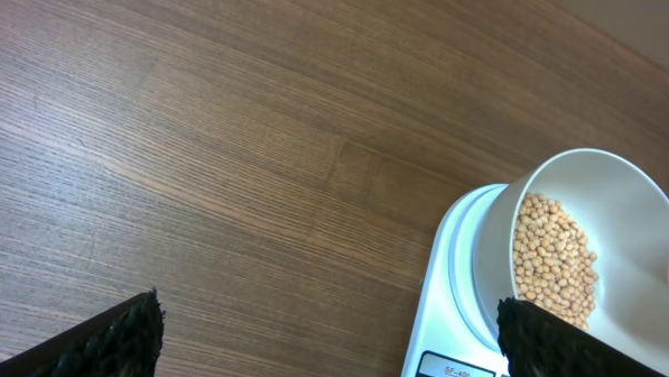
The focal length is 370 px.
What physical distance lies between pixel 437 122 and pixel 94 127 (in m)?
0.288

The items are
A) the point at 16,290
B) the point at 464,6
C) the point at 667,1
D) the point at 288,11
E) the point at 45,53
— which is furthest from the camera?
the point at 667,1

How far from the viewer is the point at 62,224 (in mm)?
246

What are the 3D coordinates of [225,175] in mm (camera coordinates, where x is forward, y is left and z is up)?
(284, 84, 10)

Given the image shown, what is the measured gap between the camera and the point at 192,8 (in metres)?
0.307

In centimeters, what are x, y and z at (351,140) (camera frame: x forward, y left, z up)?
(32.0, -1.5, 4.2)

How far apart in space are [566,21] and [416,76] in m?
0.242

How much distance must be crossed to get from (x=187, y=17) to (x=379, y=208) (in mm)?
228

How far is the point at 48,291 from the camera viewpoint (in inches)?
9.29

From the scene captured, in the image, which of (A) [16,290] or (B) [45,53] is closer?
(A) [16,290]

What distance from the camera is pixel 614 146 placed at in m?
0.415

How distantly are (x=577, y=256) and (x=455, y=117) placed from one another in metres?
0.163

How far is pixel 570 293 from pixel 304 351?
0.214 meters

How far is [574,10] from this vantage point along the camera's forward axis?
44.6 cm

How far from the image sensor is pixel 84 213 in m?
0.251

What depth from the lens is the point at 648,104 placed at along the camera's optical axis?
1.473 ft

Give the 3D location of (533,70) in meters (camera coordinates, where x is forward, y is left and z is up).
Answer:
(0.405, -0.226, 0.134)

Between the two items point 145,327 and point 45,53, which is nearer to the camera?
point 145,327

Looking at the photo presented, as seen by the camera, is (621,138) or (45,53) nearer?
(45,53)

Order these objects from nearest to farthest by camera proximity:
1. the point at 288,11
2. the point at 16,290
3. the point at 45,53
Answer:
the point at 16,290 → the point at 45,53 → the point at 288,11

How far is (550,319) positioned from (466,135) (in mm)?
300

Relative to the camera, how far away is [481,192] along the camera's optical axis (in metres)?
0.315

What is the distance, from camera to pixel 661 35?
48.7 cm
